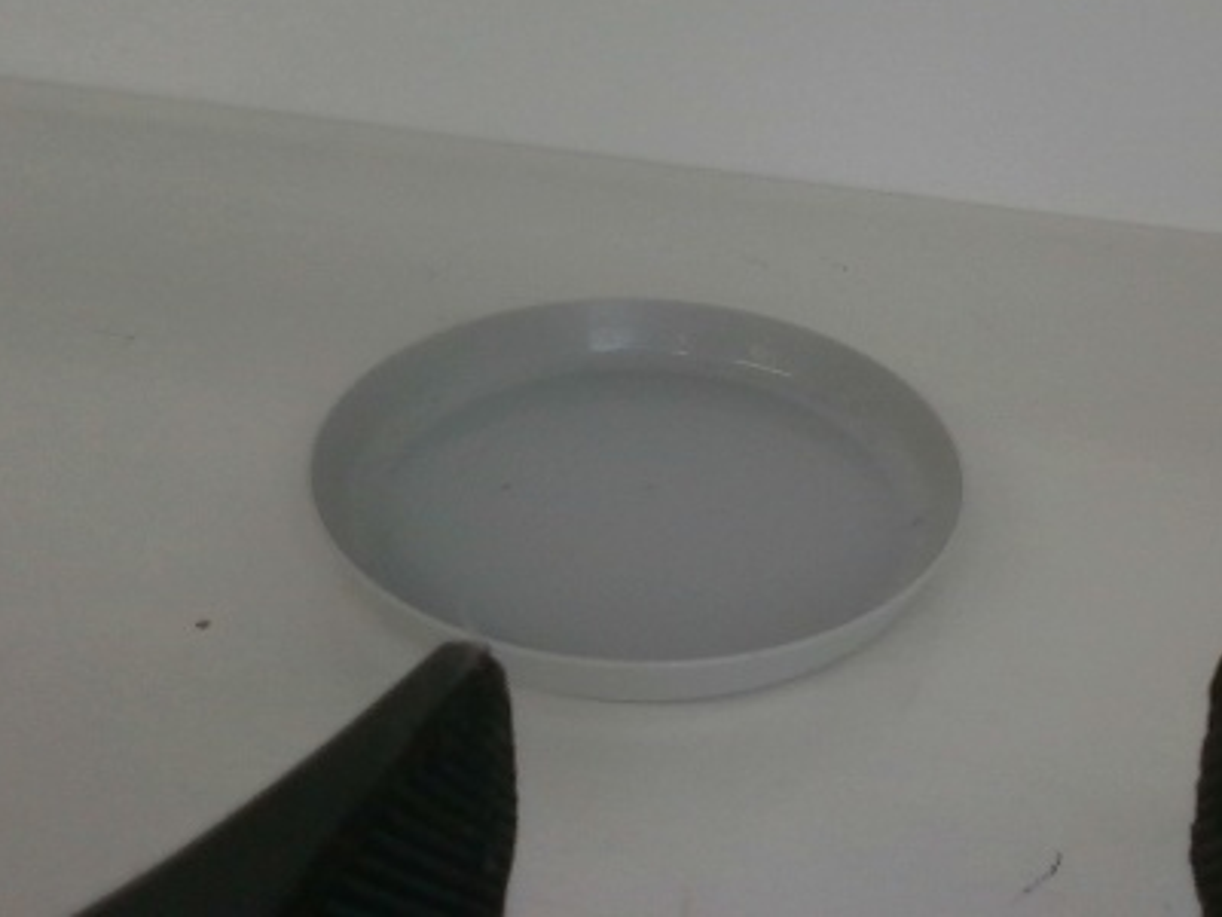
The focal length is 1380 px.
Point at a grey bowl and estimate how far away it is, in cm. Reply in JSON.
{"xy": [633, 490], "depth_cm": 41.5}
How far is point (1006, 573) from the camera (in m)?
0.402
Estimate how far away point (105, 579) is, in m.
0.360
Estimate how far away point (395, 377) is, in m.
0.431
